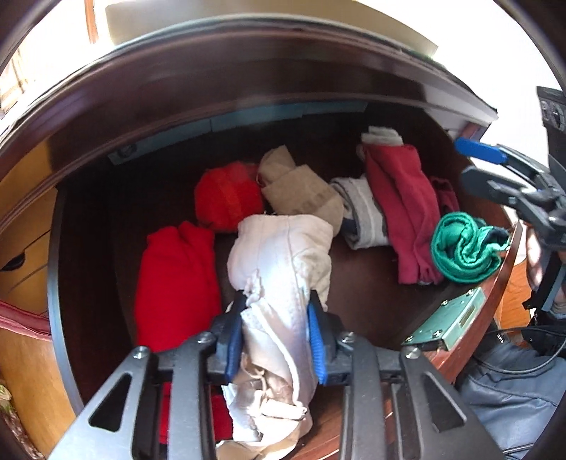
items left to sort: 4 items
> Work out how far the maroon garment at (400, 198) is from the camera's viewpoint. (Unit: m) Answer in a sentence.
The range from the camera to the maroon garment at (400, 198) is 0.160 m.
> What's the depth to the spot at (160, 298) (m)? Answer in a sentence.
In this image, the depth of the spot at (160, 298) is roughly 0.119 m.
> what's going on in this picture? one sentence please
a gripper is reaching into a dark brown drawer holding several folded and rolled cloth items, with a white one between its fingers and another gripper off to the right.
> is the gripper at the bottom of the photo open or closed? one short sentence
it's partly open, with its two fingers apart.
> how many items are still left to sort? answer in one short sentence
there are 4 items left to sort.
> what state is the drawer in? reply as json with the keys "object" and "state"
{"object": "drawer", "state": "open"}
